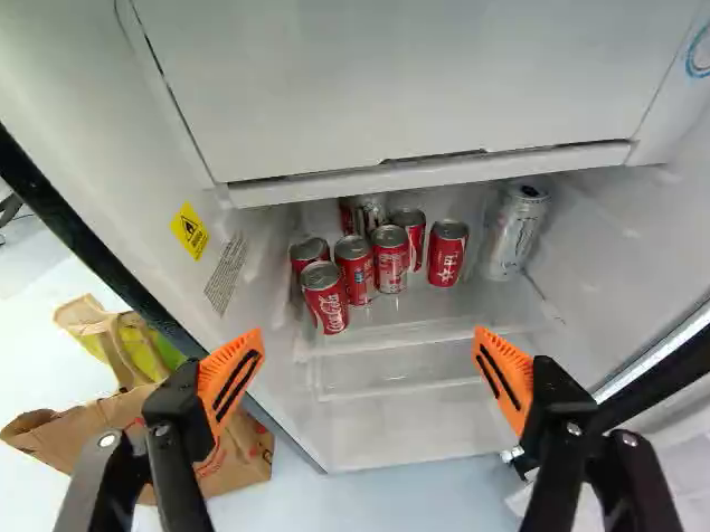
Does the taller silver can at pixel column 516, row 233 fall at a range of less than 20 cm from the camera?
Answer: no
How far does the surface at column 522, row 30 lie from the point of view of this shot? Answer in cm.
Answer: 15.4
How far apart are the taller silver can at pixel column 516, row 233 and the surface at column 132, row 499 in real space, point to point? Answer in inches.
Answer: 17.2
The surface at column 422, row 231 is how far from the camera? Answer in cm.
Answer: 42.5
